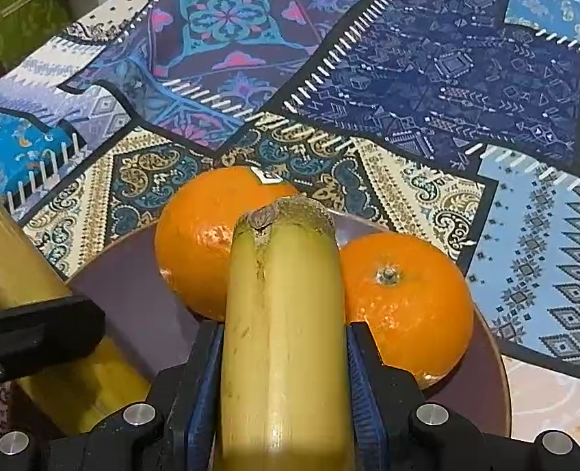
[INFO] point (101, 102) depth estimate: 10.7 in
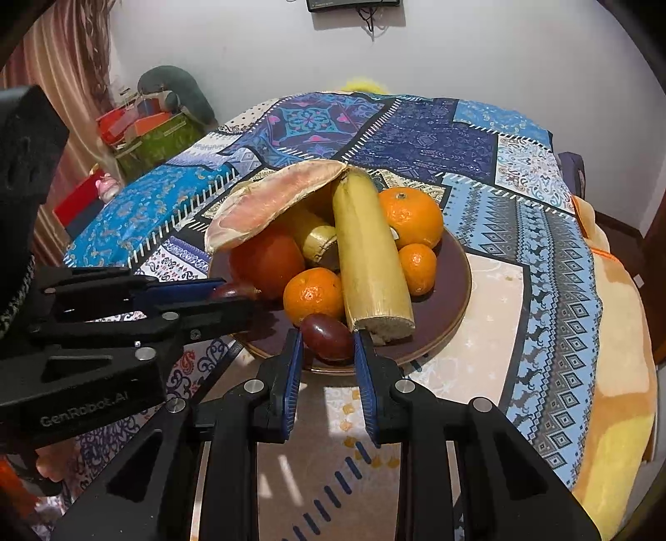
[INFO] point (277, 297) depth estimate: 6.3 in
